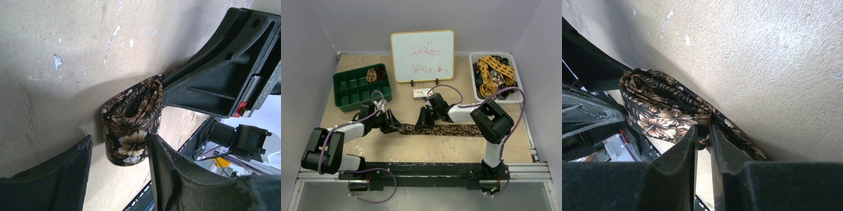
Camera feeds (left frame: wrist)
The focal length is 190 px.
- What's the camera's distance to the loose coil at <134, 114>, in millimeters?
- Roughly 153 millimeters.
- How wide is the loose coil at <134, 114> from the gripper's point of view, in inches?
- Somewhere near 2.0 inches.
